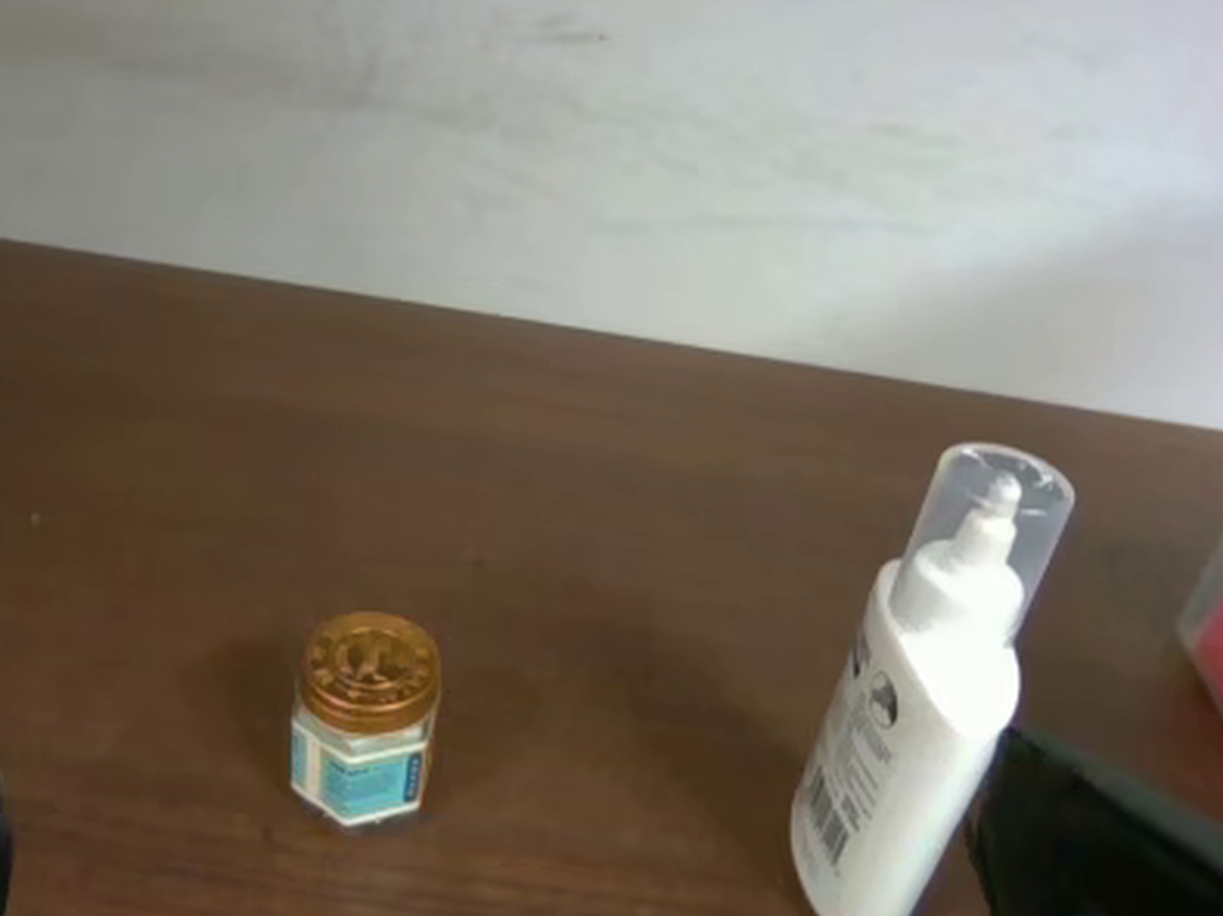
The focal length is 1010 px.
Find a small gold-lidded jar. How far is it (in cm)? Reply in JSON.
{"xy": [370, 678], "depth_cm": 27.6}
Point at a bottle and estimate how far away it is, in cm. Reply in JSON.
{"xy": [923, 706], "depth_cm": 23.1}
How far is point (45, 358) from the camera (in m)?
0.53
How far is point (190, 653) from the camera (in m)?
0.35
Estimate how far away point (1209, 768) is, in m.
0.36
